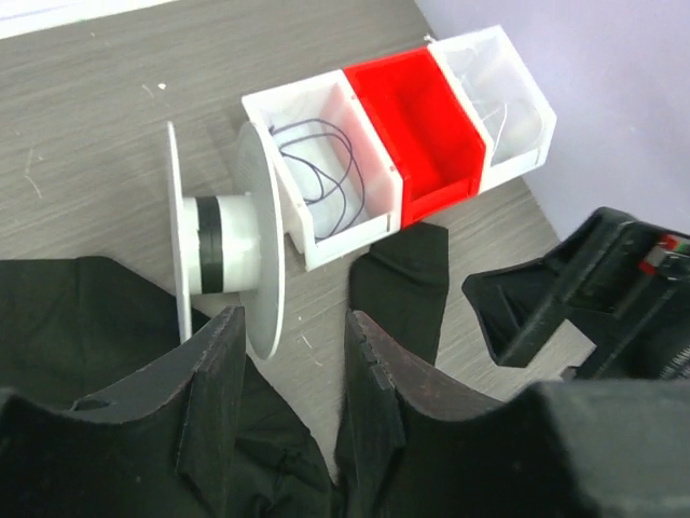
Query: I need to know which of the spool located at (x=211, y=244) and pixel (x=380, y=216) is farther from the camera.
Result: pixel (x=380, y=216)
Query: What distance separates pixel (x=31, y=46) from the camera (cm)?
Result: 47.4 cm
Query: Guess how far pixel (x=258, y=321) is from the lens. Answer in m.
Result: 0.376 m
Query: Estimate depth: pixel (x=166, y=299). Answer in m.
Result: 0.445 m
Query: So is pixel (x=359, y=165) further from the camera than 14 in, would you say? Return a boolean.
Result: true
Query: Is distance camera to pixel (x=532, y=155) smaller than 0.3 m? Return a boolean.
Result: false
